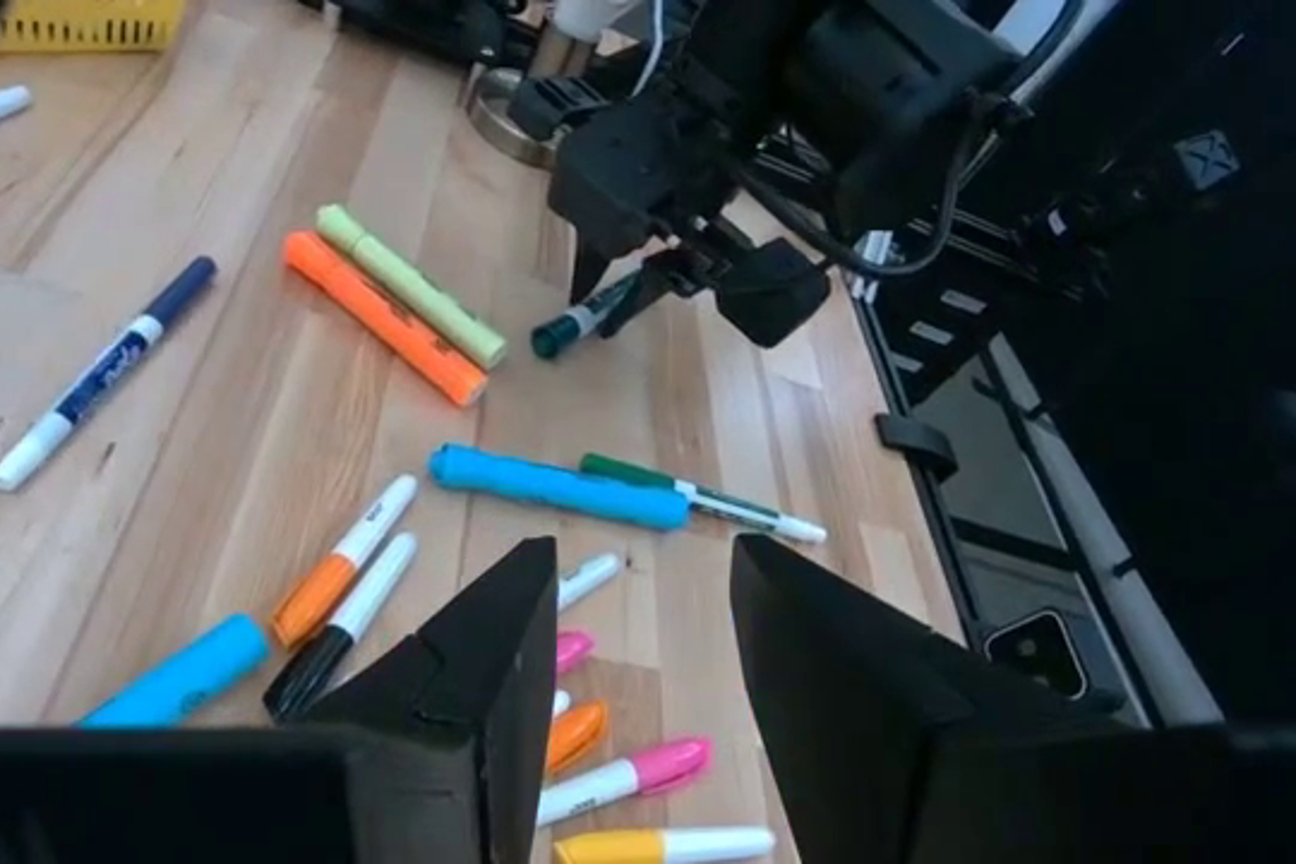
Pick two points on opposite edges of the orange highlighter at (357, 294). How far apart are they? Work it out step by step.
Actual size ≈ 12.2 cm
Edge pixels: (288, 237), (478, 395)
Size in pixels = sqrt((478 - 288)^2 + (395 - 237)^2) = 247 px
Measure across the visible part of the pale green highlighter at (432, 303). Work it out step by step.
Actual size ≈ 12.0 cm
Edge pixels: (318, 212), (501, 359)
Size in pixels = sqrt((501 - 318)^2 + (359 - 212)^2) = 235 px
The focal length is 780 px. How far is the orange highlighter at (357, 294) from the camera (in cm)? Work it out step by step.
Distance from the camera = focal length * actual size / size in pixels = 780 * 12.2 / 247 = 38.5 cm
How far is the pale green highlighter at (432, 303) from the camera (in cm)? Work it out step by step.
Distance from the camera = focal length * actual size / size in pixels = 780 * 12.0 / 235 = 39.8 cm
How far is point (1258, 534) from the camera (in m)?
1.81
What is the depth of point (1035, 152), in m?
2.72
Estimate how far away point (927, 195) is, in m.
0.30
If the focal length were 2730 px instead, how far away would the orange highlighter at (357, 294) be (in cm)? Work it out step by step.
Distance from the camera = focal length * actual size / size in pixels = 2730 * 12.2 / 247 = 134.8 cm
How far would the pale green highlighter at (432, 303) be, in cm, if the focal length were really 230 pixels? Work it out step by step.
Distance from the camera = focal length * actual size / size in pixels = 230 * 12.0 / 235 = 11.7 cm
